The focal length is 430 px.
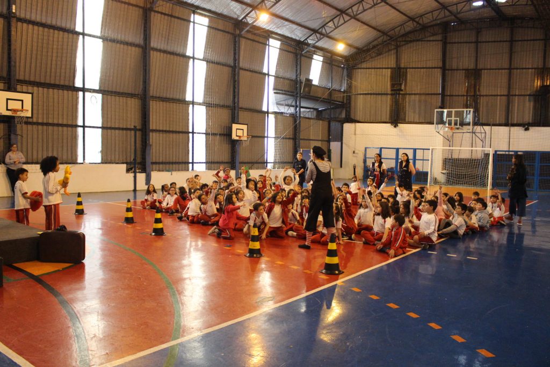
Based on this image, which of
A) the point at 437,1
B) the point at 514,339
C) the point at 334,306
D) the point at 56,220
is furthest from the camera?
the point at 437,1

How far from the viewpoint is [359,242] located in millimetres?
9133

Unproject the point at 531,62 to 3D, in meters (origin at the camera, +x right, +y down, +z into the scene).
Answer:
(16.64, -7.84, 27.97)

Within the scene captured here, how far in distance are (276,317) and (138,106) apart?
17868 millimetres

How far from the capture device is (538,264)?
7453mm

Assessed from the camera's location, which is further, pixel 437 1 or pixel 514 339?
pixel 437 1

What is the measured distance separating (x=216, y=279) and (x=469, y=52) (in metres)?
29.0

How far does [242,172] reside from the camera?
1464cm

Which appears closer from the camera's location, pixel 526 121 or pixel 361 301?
pixel 361 301

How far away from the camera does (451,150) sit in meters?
28.0

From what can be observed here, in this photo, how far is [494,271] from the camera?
694 centimetres

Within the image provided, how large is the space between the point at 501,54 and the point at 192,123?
21.0m

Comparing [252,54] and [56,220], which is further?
[252,54]

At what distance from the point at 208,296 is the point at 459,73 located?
29.1m

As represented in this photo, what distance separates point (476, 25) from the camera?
29.1 m

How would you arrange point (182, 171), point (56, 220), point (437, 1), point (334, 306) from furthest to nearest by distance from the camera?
point (437, 1) → point (182, 171) → point (56, 220) → point (334, 306)

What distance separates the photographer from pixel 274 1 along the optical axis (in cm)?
2216

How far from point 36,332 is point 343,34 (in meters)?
27.6

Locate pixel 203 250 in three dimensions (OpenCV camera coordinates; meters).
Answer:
(-1.33, 1.25, 8.00)

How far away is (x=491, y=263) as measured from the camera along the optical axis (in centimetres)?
749

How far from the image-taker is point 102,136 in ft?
63.5

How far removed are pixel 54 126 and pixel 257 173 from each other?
37.9 feet

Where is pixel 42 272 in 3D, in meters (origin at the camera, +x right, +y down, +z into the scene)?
(-3.41, 1.30, 6.33)
